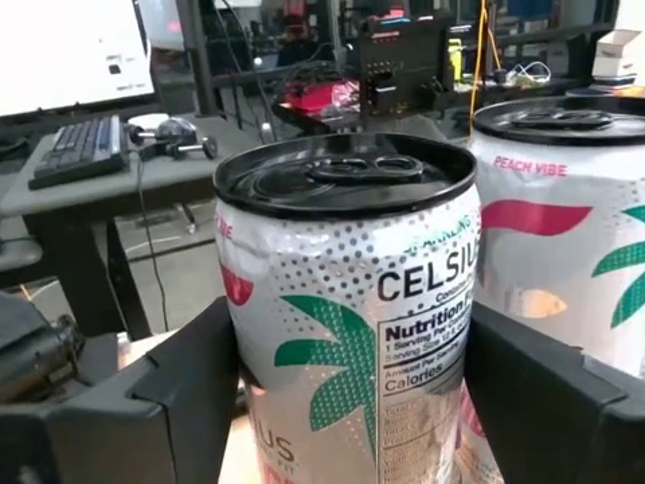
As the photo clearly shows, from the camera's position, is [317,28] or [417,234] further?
[317,28]

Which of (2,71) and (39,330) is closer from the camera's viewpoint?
(39,330)

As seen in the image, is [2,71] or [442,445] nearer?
[442,445]

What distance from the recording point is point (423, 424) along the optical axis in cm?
9.1

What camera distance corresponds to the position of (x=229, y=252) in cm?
8.3

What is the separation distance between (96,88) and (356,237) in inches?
119.01

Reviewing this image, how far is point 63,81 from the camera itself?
99.39 inches

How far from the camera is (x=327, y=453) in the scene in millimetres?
91

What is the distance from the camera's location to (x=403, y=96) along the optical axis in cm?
220.7

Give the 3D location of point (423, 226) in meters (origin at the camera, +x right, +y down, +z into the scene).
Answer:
(0.017, -0.003, 0.074)

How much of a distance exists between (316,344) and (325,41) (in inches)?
133.27

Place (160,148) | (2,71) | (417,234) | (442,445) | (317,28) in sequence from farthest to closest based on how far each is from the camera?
1. (317,28)
2. (2,71)
3. (160,148)
4. (442,445)
5. (417,234)

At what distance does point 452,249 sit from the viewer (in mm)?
78

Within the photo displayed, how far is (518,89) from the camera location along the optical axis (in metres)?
2.586

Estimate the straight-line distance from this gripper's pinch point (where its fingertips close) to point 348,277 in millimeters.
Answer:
38

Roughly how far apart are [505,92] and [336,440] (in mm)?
2858

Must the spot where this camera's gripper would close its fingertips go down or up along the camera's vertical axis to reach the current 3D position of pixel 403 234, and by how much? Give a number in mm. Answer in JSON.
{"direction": "up", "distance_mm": 20}

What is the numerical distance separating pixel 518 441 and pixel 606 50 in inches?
187.74

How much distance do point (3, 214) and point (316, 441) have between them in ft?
2.512

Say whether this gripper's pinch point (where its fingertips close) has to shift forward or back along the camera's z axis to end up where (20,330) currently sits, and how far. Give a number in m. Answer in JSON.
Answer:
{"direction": "forward", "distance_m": 0.245}

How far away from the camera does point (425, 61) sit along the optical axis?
2168 millimetres

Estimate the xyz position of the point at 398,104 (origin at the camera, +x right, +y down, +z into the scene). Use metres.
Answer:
(0.386, -0.701, 2.210)

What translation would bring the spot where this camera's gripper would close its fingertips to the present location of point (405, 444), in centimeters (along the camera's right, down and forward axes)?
(0.7, 2.4, -1.8)

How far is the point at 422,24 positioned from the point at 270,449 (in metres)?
2.326

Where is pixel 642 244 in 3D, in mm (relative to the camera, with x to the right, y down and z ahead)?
(76, 0, 103)

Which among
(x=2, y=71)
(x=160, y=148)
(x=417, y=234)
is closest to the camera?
(x=417, y=234)

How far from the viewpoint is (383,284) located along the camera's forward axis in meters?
0.075
